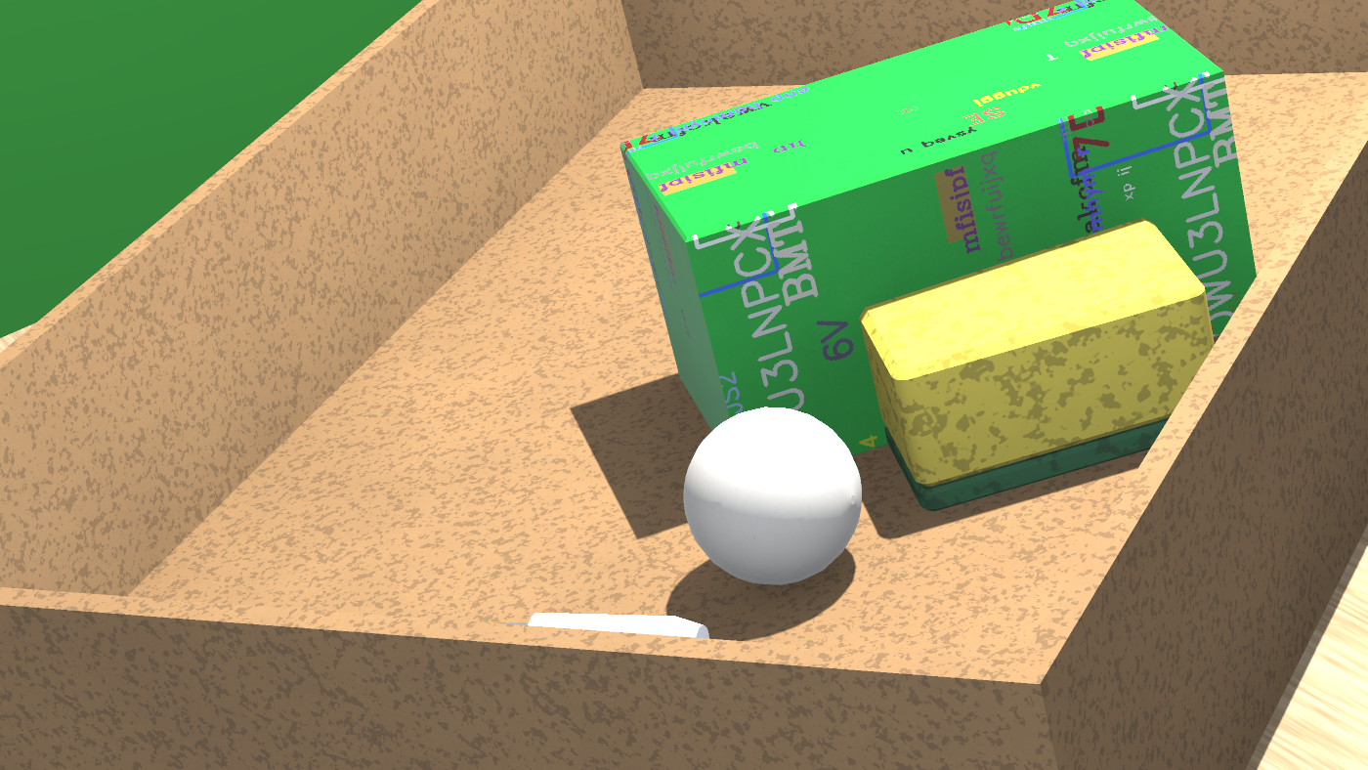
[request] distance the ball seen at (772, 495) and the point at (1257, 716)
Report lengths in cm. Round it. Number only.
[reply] 12
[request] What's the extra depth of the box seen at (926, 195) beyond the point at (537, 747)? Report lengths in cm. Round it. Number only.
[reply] 15
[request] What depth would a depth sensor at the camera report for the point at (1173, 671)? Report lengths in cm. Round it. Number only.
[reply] 58
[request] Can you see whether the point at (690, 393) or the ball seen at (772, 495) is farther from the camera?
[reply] point at (690, 393)
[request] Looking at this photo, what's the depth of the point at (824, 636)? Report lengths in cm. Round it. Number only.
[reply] 69
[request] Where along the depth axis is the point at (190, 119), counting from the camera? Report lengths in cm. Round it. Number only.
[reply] 133
